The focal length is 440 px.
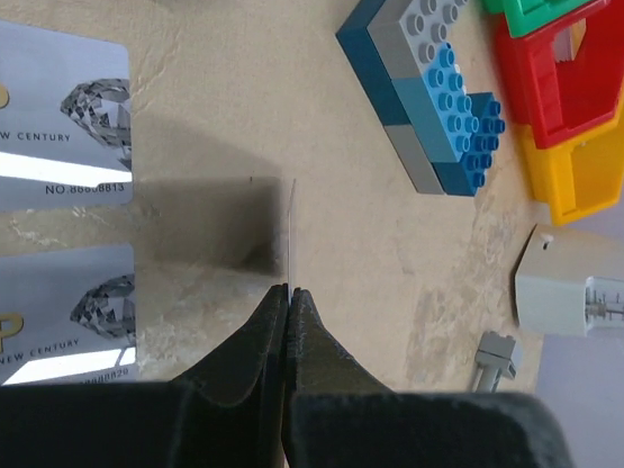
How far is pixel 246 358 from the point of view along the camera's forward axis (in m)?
0.087

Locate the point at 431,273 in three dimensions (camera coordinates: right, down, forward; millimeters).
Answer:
(91, 30, 335)

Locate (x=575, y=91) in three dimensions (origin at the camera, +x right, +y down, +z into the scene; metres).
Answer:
(0.254, -0.137, 0.415)

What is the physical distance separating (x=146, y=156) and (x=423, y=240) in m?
0.216

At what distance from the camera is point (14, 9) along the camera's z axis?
0.404 feet

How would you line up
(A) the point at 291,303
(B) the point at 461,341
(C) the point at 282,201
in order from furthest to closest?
(B) the point at 461,341
(C) the point at 282,201
(A) the point at 291,303

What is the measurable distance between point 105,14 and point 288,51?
0.083m

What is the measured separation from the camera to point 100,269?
15.1 cm

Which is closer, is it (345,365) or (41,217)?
(345,365)

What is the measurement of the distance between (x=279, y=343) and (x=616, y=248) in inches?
19.46

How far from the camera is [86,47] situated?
138 millimetres

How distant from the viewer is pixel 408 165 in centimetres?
28.3

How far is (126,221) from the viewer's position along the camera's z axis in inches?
6.14

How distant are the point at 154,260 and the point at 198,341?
0.042 m

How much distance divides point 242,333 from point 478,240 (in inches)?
13.31

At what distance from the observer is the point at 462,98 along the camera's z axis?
245 mm

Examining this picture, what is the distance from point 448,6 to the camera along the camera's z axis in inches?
8.65

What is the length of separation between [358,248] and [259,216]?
8.0 centimetres

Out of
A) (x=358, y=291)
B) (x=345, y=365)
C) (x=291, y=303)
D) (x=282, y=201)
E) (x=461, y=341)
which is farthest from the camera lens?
(x=461, y=341)

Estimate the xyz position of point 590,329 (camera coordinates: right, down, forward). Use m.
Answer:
(0.303, 0.103, 0.473)

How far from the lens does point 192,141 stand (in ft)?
0.562

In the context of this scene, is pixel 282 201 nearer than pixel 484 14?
Yes
